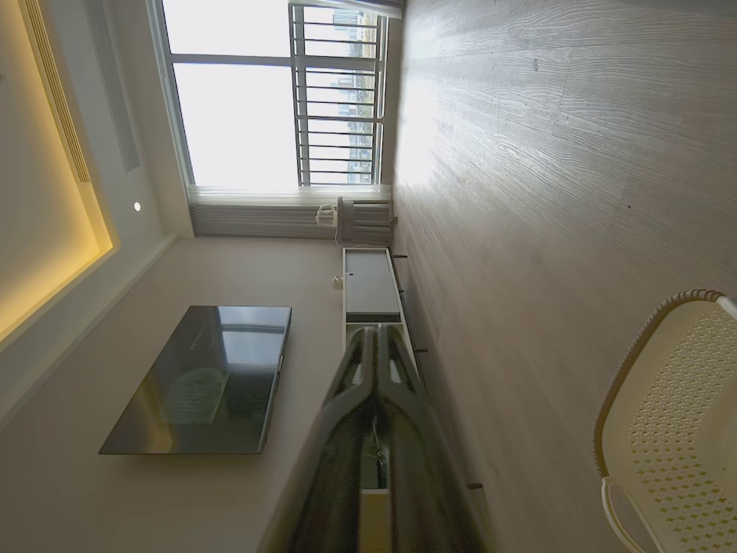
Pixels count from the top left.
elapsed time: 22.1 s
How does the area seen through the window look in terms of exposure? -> Bright and overexposed
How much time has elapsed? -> 22.1 s
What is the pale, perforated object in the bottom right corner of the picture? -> A plastic chair
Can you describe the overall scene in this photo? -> The photo shows a living room turned on its side, with a wood-look floor, a wall-mounted television, a low white cabinet and a large window with curtains. A perforated pale plastic chair is partly visible, and warm light glows from a recessed ceiling. A dark gripper reaches into view from the edge of the picture.
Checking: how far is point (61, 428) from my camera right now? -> ~6.3ft
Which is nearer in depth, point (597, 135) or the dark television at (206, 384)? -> Point (597, 135)
